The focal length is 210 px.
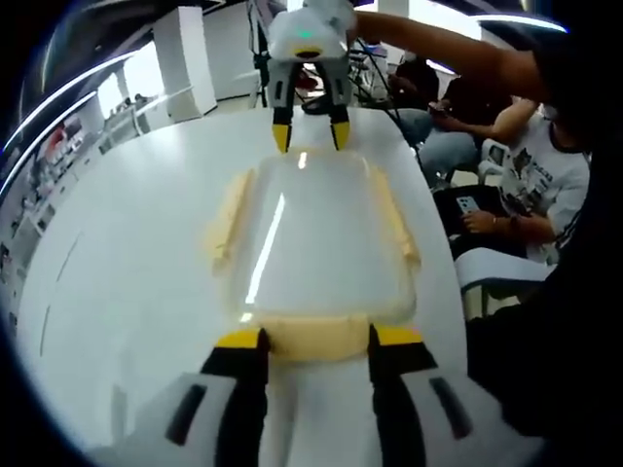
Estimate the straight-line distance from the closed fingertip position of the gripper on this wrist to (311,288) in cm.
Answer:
2.3

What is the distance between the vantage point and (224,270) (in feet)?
0.506

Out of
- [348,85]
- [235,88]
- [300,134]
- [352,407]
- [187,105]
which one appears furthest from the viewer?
[235,88]

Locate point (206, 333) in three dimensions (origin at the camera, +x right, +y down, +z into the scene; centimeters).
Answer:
(-7.9, 7.3, 12.0)

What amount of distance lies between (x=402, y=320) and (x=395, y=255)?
0.056 metres

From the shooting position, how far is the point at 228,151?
0.289 m

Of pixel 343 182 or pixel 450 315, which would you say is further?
pixel 343 182

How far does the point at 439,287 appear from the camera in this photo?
139 mm

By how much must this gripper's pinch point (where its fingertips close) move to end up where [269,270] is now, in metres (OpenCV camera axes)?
(-0.033, -0.021, 0.030)

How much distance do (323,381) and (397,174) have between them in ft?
0.764

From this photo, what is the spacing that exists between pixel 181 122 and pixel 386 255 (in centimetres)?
450.3

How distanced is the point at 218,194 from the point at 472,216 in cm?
66.8

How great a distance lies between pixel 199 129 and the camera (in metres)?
0.390

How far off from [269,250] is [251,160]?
0.159 m

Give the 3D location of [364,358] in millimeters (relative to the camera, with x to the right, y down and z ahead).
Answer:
(30, 78, 107)

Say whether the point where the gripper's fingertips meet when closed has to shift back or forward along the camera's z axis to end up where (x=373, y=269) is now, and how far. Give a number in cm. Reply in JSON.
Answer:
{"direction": "forward", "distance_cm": 2.9}

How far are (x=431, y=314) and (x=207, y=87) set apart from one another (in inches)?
189.11

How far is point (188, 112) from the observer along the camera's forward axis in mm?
2846

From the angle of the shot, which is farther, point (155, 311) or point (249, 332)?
point (155, 311)

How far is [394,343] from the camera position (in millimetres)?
82

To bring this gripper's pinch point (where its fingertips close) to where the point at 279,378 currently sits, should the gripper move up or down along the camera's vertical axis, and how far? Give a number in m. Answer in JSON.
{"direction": "down", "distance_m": 0.041}

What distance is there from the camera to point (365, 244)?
0.552ft

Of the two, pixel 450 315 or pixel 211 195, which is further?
pixel 211 195

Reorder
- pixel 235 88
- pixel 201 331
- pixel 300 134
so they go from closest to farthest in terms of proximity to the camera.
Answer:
pixel 201 331, pixel 300 134, pixel 235 88

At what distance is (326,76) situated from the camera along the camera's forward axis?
0.613ft

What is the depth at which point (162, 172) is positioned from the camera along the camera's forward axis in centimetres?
27.3

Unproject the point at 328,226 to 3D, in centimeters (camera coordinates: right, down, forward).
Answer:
(1.2, -0.6, 18.2)
